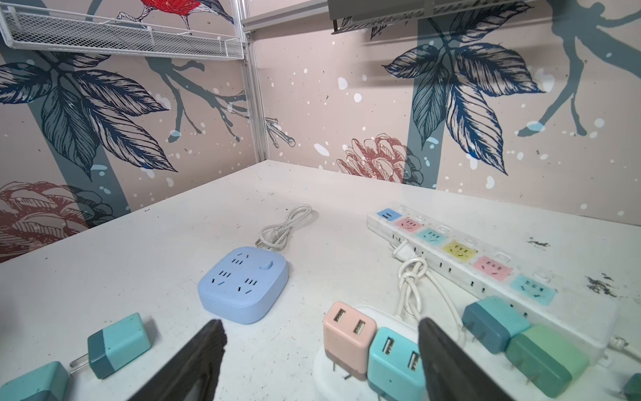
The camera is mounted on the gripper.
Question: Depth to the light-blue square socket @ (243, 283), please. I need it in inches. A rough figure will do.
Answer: 12

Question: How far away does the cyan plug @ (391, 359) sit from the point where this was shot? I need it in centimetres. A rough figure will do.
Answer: 16

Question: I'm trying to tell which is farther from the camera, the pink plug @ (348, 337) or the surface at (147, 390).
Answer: pink plug @ (348, 337)

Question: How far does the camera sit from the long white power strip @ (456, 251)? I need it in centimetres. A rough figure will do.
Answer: 33

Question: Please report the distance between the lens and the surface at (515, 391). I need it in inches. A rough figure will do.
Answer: 8

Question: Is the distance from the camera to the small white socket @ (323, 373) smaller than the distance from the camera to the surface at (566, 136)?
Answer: yes

